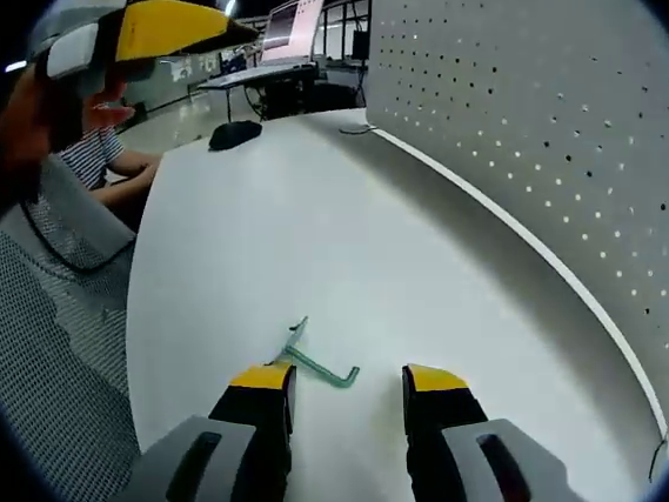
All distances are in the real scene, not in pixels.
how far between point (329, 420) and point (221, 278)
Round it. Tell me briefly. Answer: 13 centimetres or so.
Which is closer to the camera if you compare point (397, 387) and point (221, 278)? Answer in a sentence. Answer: It looks like point (397, 387) is nearer.
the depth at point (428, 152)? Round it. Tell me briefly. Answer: Looks like 30 centimetres.
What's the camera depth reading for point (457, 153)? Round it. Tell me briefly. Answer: Depth: 26 centimetres.
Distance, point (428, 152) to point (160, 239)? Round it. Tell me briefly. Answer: Somewhere around 34 centimetres.
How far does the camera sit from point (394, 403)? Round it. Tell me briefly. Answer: Roughly 11 centimetres from the viewpoint.
